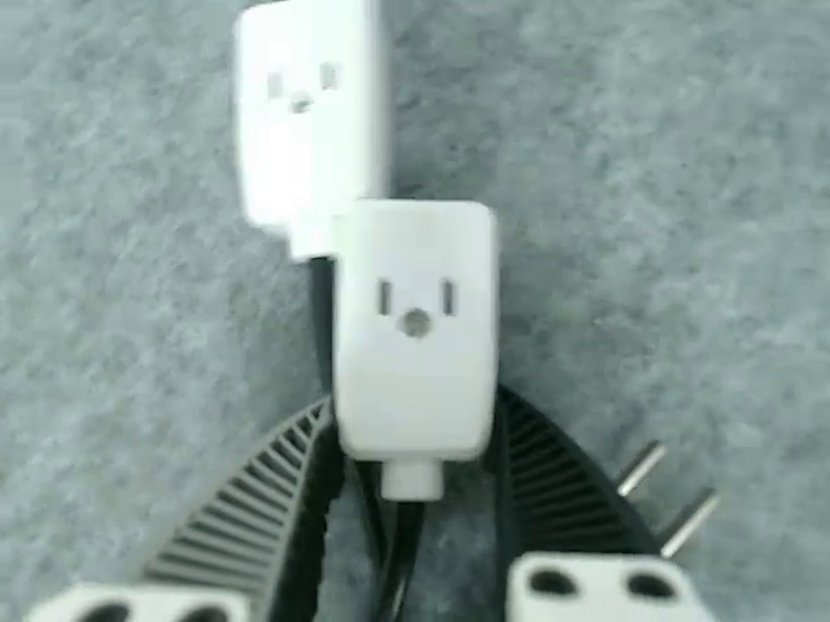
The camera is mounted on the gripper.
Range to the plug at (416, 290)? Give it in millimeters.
107 millimeters.
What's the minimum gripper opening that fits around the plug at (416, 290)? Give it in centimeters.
2.9 centimeters.
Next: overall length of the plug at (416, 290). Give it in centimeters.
5.6 centimeters.
